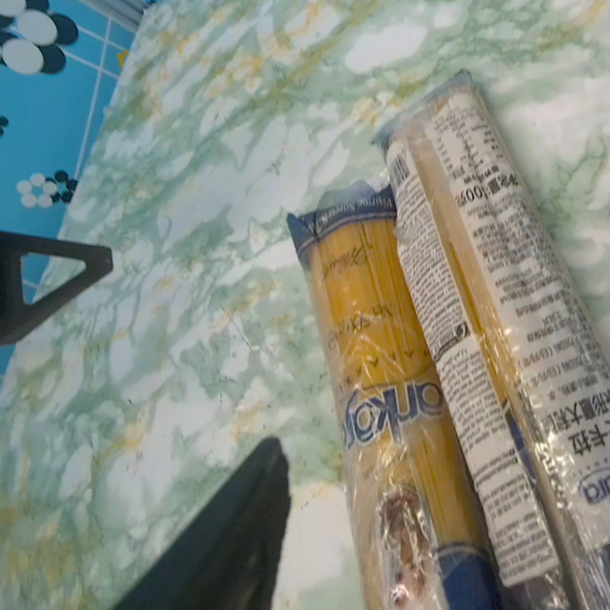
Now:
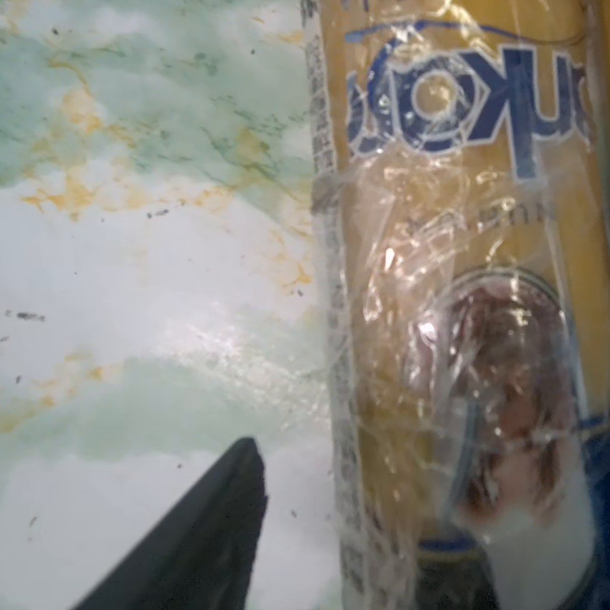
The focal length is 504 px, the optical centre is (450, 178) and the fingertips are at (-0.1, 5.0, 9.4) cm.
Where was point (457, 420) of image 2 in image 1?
[386, 562]
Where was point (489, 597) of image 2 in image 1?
out of view
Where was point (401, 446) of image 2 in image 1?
[373, 582]
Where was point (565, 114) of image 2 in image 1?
[414, 408]
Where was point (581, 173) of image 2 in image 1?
[423, 432]
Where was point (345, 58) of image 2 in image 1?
[340, 411]
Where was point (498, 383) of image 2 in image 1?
[398, 539]
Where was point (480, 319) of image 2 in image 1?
[388, 511]
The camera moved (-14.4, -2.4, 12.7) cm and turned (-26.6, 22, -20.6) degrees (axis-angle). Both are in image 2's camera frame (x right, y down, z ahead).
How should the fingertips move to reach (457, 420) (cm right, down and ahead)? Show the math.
Same point in image 1: (386, 562)
Lens distortion: small
Corrected for the turn = (386, 562) rotated by (26.6, -22, 20.6) degrees = (112, 232)
Shift in x = 112 - 457 = -345 px
Pixels from centre = 112 - 450 = -338 px
Depth = (focal length × move right - pixels from centre × move ahead) / shift = (504 × (-14.4) - (-338) × 12.7) / (-345) = (-7257.6 - (-4292.6)) / (-345) = -2965 / (-345) = 8.6 cm
Right of the camera ≈ 0.1 cm
Down from the camera ≈ 3.9 cm
From the fingertips = (right, down, depth) - fingertips = (0.1, 3.9, 8.6) - (-0.1, 5.0, 9.4) = (0.2, -1.1, -0.8) cm
Between the fingers? maybe
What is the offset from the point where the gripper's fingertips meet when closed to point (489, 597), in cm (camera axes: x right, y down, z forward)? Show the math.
Same point in image 1: out of view, so can't triangulate
Estimated depth ≈ 8.4 cm
Right of the camera ≈ 0.6 cm
Down from the camera ≈ 6.6 cm
From the fingertips = (right, down, depth) - fingertips = (0.6, 6.6, 8.4) - (-0.1, 5.0, 9.4) = (0.7, 1.6, -1.0) cm
Between the fingers? yes
